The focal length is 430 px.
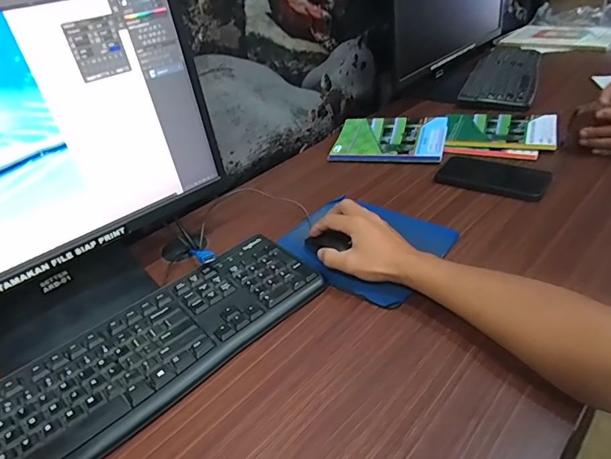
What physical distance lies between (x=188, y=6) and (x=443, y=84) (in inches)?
26.42

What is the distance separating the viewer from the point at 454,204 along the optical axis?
2.268 feet

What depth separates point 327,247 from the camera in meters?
0.540

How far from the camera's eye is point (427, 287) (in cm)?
45.3

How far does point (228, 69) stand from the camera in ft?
2.414

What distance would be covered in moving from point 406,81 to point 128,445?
906mm

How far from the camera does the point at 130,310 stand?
512 millimetres

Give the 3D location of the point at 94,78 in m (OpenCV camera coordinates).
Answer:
(-0.231, -0.166, 0.479)

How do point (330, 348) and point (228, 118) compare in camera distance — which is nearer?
point (330, 348)

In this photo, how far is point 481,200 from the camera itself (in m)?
0.661

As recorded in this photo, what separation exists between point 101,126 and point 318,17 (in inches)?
20.05

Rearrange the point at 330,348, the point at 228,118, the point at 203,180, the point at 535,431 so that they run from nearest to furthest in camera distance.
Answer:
1. the point at 535,431
2. the point at 330,348
3. the point at 203,180
4. the point at 228,118

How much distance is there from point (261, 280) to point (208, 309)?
0.071m

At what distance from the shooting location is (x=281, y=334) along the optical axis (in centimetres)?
46.7

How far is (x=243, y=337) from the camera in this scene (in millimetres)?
461

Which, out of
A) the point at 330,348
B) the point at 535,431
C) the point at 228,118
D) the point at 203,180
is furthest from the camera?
the point at 228,118

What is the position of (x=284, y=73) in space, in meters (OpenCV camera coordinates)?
(-0.039, -0.296, 0.818)

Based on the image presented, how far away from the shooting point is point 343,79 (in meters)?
0.936

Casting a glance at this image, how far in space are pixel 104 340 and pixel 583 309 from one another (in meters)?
0.480

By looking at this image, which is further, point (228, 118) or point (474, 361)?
point (228, 118)

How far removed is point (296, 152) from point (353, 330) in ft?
1.718

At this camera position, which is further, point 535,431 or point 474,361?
point 474,361

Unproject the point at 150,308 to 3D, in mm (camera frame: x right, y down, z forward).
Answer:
(-182, 93, 511)
